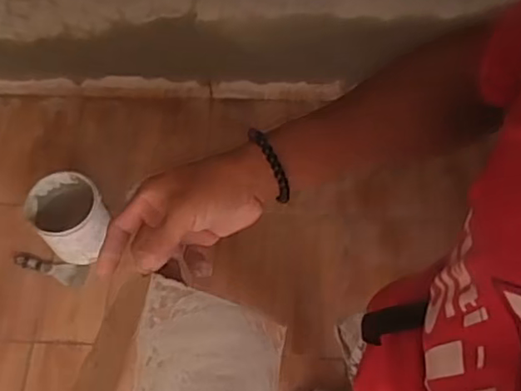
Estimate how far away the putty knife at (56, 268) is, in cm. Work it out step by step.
Edge pixels: (13, 261), (87, 277)
True size parallel to the image plane ~ 20.3 cm
Size in the image = sqrt((87 - 13)**2 + (277 - 261)**2) = 76 px
Focal length ~ 590 px
Distance from the camera = focal length * true size / size in the image = 590 * 20.3 / 76 = 157.6 cm
